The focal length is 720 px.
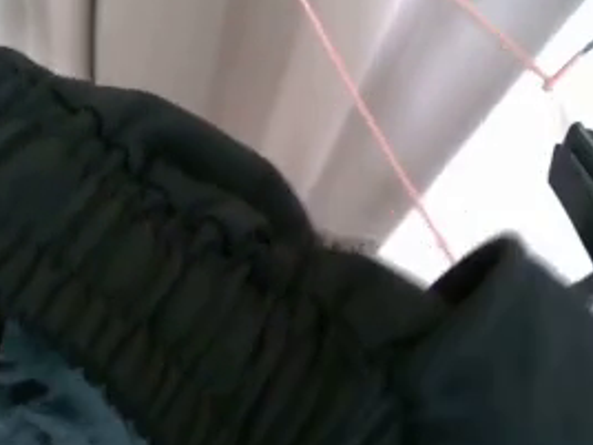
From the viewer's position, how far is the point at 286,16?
2.466ft

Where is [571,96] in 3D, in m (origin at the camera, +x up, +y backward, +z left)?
(0.130, -0.741, -0.280)

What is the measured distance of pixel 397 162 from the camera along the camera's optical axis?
0.984 metres

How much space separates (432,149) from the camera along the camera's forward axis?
92.6 cm

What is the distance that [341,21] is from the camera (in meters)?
0.775

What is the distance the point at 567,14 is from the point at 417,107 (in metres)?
0.242

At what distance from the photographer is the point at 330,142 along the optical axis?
3.399 ft

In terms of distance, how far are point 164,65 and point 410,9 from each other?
0.969 feet

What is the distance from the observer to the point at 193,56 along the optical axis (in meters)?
0.856

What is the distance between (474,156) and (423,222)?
0.180 m

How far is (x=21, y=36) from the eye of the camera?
874 millimetres

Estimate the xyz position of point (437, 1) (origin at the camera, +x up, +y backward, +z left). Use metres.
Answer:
(0.237, -0.755, -0.147)

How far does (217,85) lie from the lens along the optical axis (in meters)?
0.903

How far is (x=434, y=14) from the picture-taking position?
30.47 inches

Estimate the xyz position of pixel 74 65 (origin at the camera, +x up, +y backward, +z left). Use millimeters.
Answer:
(182, -793, 259)
